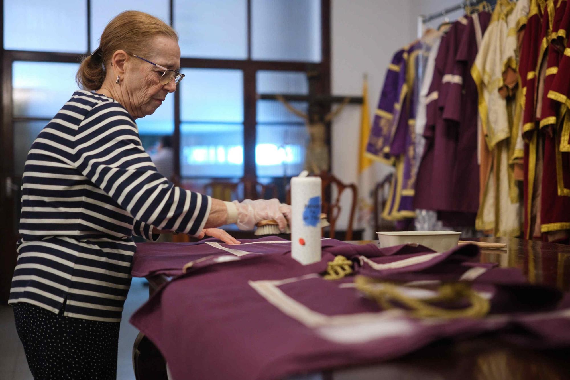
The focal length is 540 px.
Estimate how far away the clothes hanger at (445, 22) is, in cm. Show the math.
Edges: (451, 12), (440, 31)
True size ≈ 13.6 cm
Size in pixels = √((451 − 440)² + (31 − 12)²) = 22 px
Distance = focal length × true size / size in pixels = 540 × 13.6 / 22 = 333.8 cm
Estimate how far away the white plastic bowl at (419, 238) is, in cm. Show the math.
Edges: (378, 241), (458, 241)
True size ≈ 17.4 cm
Size in pixels = 458 − 378 = 80 px
Distance = focal length × true size / size in pixels = 540 × 17.4 / 80 = 117.5 cm
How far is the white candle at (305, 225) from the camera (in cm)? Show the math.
Edges: (306, 176), (305, 264)
True size ≈ 15.6 cm
Size in pixels = √((306 − 305)² + (264 − 176)²) = 88 px
Distance = focal length × true size / size in pixels = 540 × 15.6 / 88 = 95.7 cm
